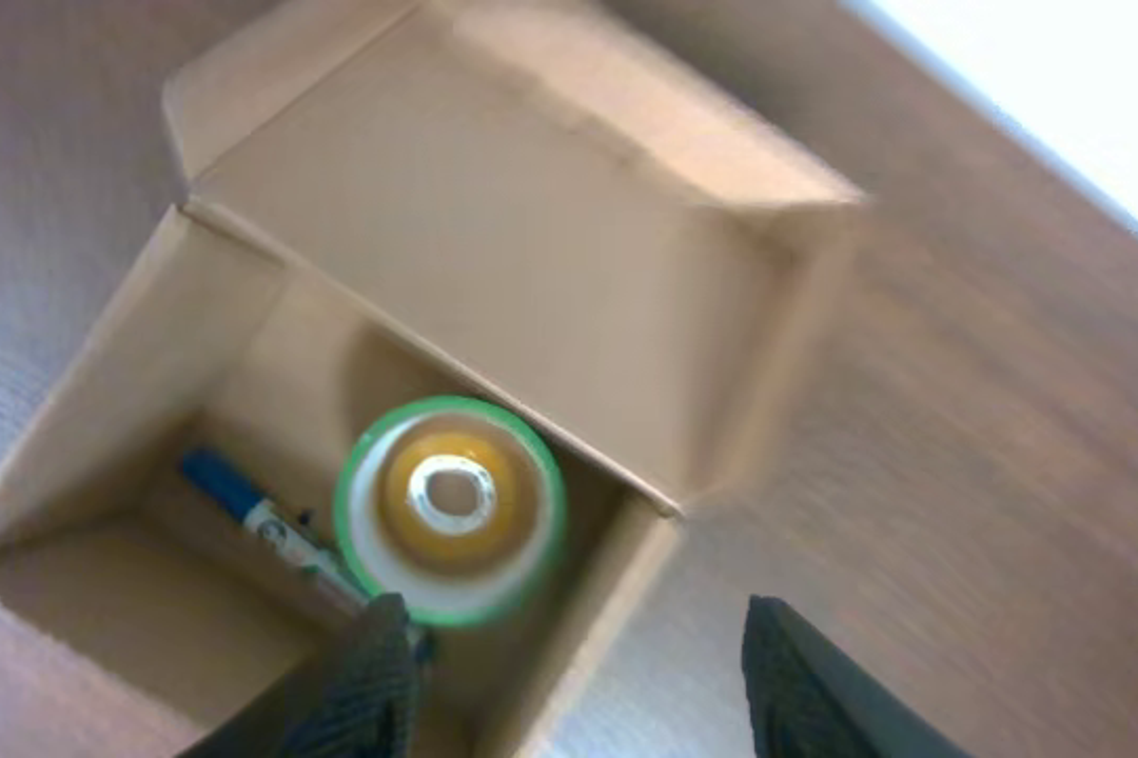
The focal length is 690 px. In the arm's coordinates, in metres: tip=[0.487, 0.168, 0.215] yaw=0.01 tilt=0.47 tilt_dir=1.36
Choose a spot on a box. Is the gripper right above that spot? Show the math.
Box: at (468, 228)
Going straight down, the gripper lands at: (533, 472)
Error right in the image ≈ -0.026 m
Error up in the image ≈ 0.095 m
Image right, in the arm's axes = (cos(yaw), sin(yaw)) = (cos(0.01), sin(0.01)) = (1.000, 0.010)
Image up, in the arm's axes = (-sin(yaw), cos(yaw)) = (-0.010, 1.000)
Move = error right × image right + error up × image up = -0.026 × (1.000, 0.010) + 0.095 × (-0.010, 1.000) = (-0.027, 0.095) m
New position = tip + move = (0.487, 0.168) + (-0.027, 0.095) = (0.460, 0.263) m
Length of the move = √((-0.027)² + 0.095²) = 0.099 m
Lined up (within 0.02 m)? 0.099 ≥ 0.02, so no
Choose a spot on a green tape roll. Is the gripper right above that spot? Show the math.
Green tape roll: at (449, 601)
Going straight down, the gripper lands at: (533, 472)
Error right in the image ≈ -0.036 m
Error up in the image ≈ -0.055 m
Image right, in the arm's axes = (cos(yaw), sin(yaw)) = (cos(0.01), sin(0.01)) = (1.000, 0.010)
Image up, in the arm's axes = (-sin(yaw), cos(yaw)) = (-0.010, 1.000)
Move = error right × image right + error up × image up = -0.036 × (1.000, 0.010) + (-0.055) × (-0.010, 1.000) = (-0.035, -0.055) m
New position = tip + move = (0.487, 0.168) + (-0.035, -0.055) = (0.452, 0.113) m
Length of the move = √((-0.035)² + (-0.055)²) = 0.065 m
Lined up (within 0.02 m)? 0.065 ≥ 0.02, so no
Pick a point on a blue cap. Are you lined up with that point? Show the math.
Blue cap: at (205, 466)
Going straight down, the gripper lands at: (533, 472)
Error right in the image ≈ -0.146 m
Error up in the image ≈ 0.000 m
Image right, in the arm's axes = (cos(yaw), sin(yaw)) = (cos(0.01), sin(0.01)) = (1.000, 0.010)
Image up, in the arm's axes = (-sin(yaw), cos(yaw)) = (-0.010, 1.000)
Move = error right × image right + error up × image up = -0.146 × (1.000, 0.010) + 0.000 × (-0.010, 1.000) = (-0.146, -0.001) m
New position = tip + move = (0.487, 0.168) + (-0.146, -0.001) = (0.341, 0.167) m
Length of the move = √((-0.146)² + (-0.001)²) = 0.146 m
Lined up (within 0.02 m)? 0.146 ≥ 0.02, so no
